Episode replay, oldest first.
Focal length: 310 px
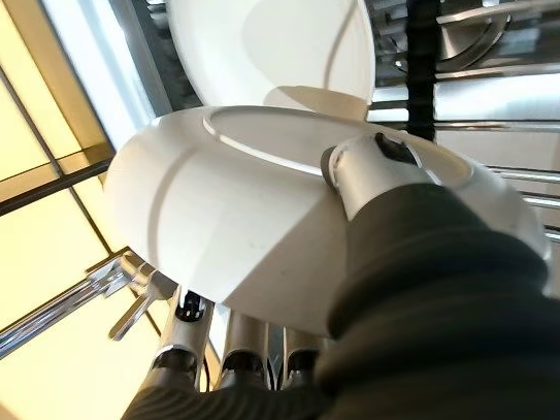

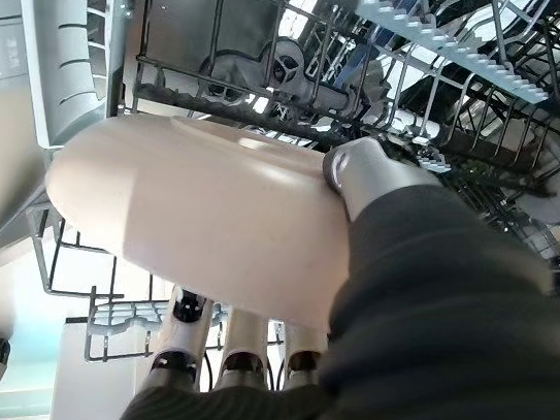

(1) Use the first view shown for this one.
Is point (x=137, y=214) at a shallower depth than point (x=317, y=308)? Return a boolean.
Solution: false
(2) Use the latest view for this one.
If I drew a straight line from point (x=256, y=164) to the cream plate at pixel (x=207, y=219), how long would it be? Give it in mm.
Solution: About 22 millimetres.
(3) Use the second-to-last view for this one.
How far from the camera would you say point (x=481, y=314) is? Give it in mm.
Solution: The camera is 43 millimetres from point (x=481, y=314).
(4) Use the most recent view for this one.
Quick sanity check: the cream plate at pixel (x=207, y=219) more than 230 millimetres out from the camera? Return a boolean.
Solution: false
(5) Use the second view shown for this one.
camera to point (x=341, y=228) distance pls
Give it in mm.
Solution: About 92 millimetres.
